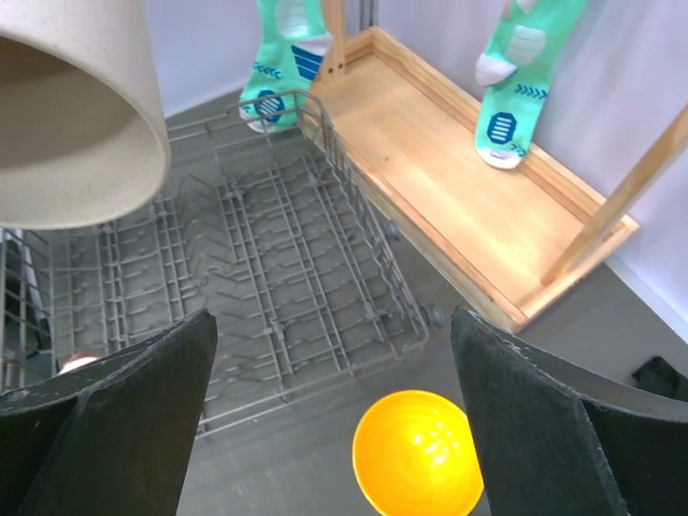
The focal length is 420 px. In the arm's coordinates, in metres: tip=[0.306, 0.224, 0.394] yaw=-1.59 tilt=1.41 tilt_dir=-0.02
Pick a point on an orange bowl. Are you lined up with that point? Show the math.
Orange bowl: at (416, 467)
Where the gripper would land if lowered straight down: (334, 452)
Gap right in the picture ≈ 0.085 m
Gap up in the picture ≈ -0.018 m
Picture right, in the arm's axes = (cos(yaw), sin(yaw)) = (cos(-1.59), sin(-1.59)) = (-0.019, -1.000)
Picture up, in the arm's axes = (-sin(yaw), cos(yaw)) = (1.000, -0.019)
Move = gap right × picture right + gap up × picture up = 0.085 × (-0.019, -1.000) + (-0.018) × (1.000, -0.019) = (-0.020, -0.085) m
Target = tip + move = (0.306, 0.224) + (-0.020, -0.085) = (0.286, 0.139) m
Length of the move = √((-0.020)² + (-0.085)²) = 0.087 m
Lined up (within 0.02 m)? 0.087 ≥ 0.02, so no
